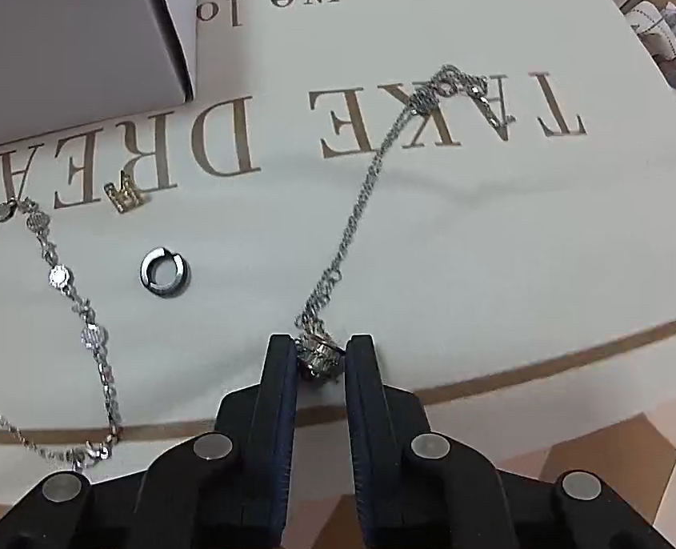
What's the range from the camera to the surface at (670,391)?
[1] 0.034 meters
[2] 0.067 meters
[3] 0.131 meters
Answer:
[3] 0.131 meters
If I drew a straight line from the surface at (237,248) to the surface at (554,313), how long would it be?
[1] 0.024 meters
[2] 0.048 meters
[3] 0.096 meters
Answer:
[3] 0.096 meters
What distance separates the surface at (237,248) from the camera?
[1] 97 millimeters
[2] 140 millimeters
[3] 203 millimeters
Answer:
[2] 140 millimeters
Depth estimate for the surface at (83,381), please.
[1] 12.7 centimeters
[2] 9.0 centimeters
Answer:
[1] 12.7 centimeters
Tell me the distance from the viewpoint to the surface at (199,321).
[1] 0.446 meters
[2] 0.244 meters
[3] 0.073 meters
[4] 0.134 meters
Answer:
[4] 0.134 meters
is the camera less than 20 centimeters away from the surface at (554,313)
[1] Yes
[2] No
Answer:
[1] Yes
